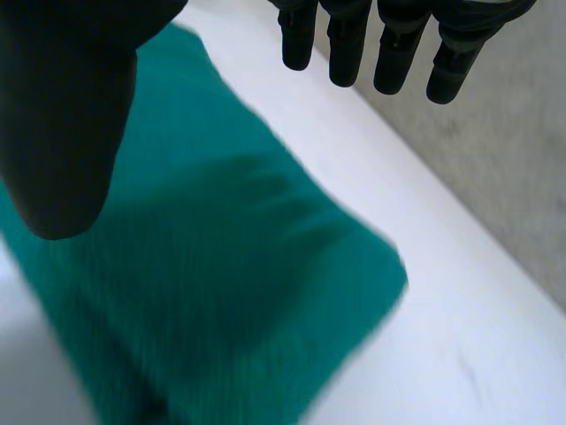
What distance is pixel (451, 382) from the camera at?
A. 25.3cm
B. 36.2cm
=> A.
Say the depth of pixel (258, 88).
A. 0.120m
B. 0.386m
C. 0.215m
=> B.
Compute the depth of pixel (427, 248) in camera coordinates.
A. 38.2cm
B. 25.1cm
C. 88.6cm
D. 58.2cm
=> A.
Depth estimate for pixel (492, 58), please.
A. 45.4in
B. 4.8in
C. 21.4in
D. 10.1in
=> C.
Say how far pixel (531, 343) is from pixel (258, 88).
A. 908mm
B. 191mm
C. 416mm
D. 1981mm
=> C.
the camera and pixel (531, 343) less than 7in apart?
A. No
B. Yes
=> A.
